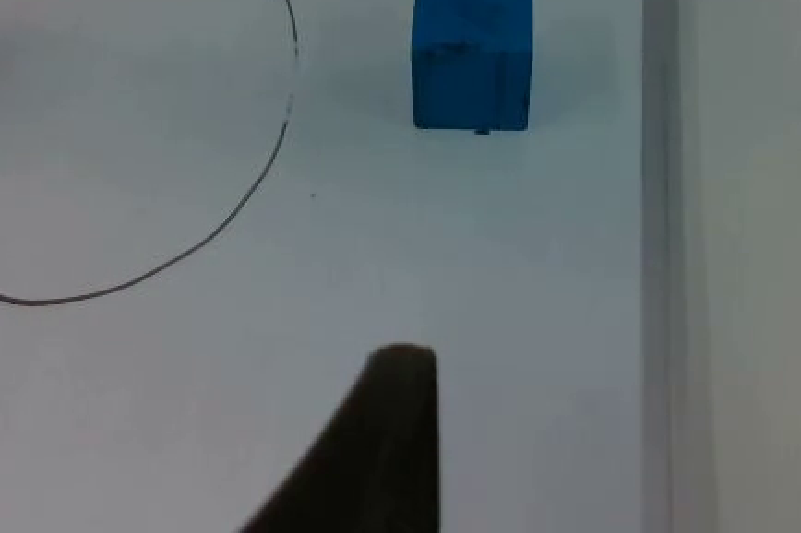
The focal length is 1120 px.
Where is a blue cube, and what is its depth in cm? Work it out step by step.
Pixel: (473, 47)
Edges: (412, 50), (532, 50)
Apparent size = 532 - 412 = 120 px
Actual size ≈ 4.8 cm
Distance from the camera = focal length · actual size / apparent size = 1120 · 4.8 / 120 = 44.8 cm
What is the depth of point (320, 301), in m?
0.429
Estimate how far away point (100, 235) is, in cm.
45.1
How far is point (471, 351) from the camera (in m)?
0.414
